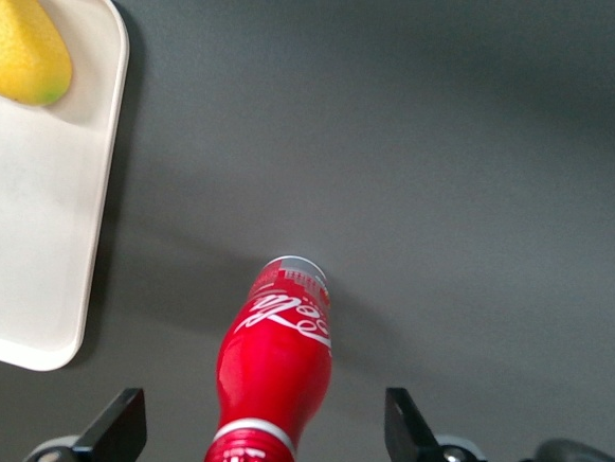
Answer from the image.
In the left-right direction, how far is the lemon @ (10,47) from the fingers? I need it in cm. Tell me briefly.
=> 13.7 cm left, roughly.
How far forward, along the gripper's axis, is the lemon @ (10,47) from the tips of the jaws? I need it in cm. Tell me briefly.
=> Still 7.9 cm.
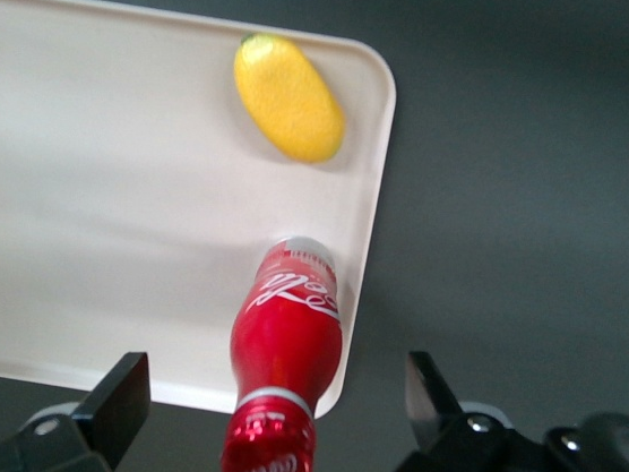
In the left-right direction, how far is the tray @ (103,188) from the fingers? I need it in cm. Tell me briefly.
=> 12.6 cm left, roughly.
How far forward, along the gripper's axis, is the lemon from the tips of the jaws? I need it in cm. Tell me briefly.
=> Still 10.0 cm.
